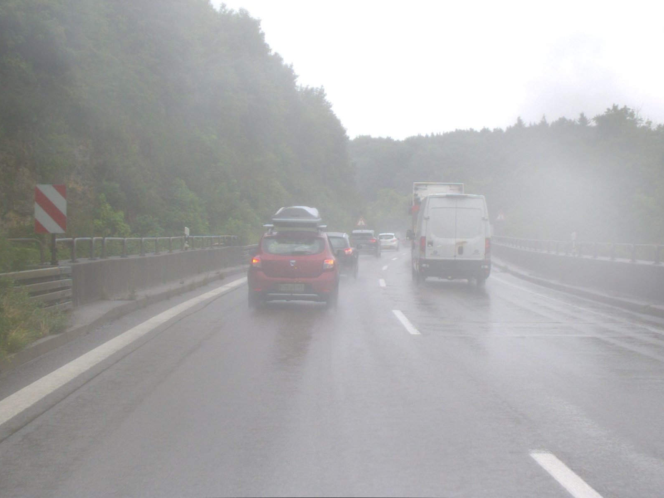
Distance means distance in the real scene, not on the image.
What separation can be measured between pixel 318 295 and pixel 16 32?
9.73 metres

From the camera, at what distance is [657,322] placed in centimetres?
2008

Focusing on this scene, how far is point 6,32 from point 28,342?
4.33 m

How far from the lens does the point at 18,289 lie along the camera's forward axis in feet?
59.1

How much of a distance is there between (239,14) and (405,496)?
10777 millimetres

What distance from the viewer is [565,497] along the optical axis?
26.9ft

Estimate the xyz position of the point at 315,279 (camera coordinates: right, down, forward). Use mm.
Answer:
(-309, 556, 25849)

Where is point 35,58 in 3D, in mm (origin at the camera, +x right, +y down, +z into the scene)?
(-3695, -2364, 17702)

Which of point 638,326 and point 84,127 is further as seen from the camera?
point 638,326

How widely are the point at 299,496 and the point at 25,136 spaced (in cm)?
1064

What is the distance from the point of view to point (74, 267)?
58.8 ft

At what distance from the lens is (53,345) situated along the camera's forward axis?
702 inches

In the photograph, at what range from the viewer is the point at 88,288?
59.1 feet

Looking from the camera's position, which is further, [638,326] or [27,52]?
[638,326]

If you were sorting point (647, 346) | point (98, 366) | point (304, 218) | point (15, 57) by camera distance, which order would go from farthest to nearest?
point (304, 218)
point (647, 346)
point (15, 57)
point (98, 366)

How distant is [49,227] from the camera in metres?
22.0

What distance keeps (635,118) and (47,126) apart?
321 inches

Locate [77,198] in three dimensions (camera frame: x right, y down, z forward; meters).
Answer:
(-3.96, -0.79, 22.06)

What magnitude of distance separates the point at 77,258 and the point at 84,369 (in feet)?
4.54

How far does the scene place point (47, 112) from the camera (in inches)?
703

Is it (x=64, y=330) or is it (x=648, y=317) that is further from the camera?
(x=648, y=317)

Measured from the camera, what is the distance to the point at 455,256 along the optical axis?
38.0 metres

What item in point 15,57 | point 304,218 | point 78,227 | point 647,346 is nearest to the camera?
point 15,57
